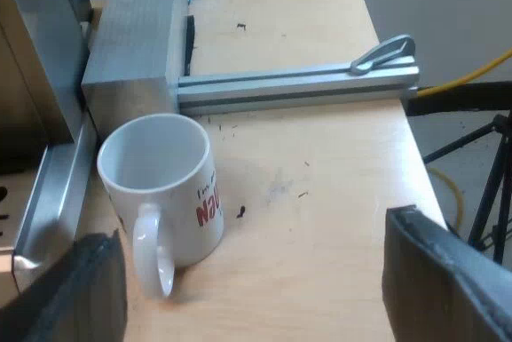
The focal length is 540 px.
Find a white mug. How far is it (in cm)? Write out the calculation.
Pixel: (155, 162)
Endpoints: (140, 118), (193, 263)
Span in the image = √((193 − 140)² + (263 − 118)²) = 154 px
True span ≈ 12.0 cm
Depth = focal length × true span ÷ span in the image = 540 × 12.0 ÷ 154 = 42.1 cm
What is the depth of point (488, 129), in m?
1.004
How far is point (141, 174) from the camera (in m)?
0.442
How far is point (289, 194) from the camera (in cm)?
46.9
